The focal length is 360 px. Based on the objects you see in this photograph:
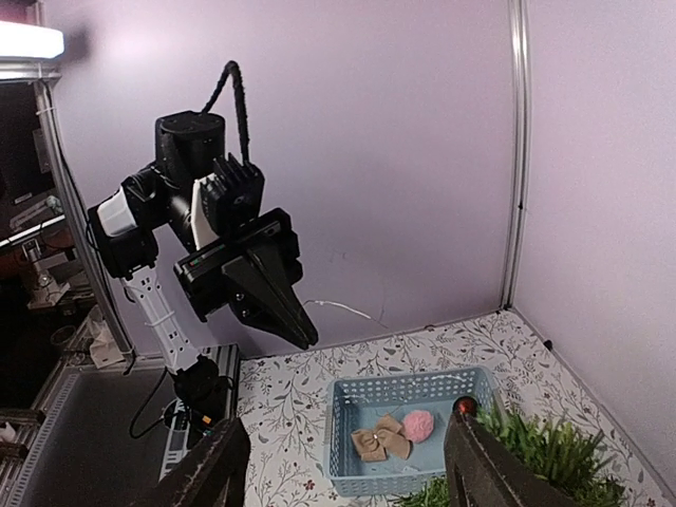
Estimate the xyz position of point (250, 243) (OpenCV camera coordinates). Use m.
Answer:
(-0.065, -0.006, 0.259)

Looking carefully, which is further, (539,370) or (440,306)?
(440,306)

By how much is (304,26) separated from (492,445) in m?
0.71

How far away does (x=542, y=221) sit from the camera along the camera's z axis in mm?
736

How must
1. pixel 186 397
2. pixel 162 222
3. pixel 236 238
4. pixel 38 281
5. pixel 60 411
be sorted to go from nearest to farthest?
1. pixel 236 238
2. pixel 162 222
3. pixel 186 397
4. pixel 60 411
5. pixel 38 281

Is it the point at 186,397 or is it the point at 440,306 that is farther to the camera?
the point at 440,306

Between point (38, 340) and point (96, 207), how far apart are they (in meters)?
0.90

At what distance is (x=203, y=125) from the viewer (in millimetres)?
272

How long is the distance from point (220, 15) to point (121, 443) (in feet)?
2.86

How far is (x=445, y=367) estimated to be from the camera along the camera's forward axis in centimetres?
73.0

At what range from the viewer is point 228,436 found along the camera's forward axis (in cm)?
8.4

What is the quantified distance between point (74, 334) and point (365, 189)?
3.247 ft

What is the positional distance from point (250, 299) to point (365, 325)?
687mm

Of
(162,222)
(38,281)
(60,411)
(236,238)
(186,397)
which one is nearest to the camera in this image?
(236,238)

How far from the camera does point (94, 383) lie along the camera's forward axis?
734mm

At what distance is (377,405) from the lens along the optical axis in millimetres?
646

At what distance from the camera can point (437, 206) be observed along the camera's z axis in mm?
792

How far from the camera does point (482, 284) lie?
2.971 feet

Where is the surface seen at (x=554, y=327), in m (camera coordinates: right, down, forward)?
(0.503, 0.179, 0.731)

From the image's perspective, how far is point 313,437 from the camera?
60.2 cm

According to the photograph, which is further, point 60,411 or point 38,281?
point 38,281

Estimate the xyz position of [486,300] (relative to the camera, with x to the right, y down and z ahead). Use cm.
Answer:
(40.4, 13.4, 93.0)

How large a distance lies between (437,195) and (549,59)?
1.308 ft
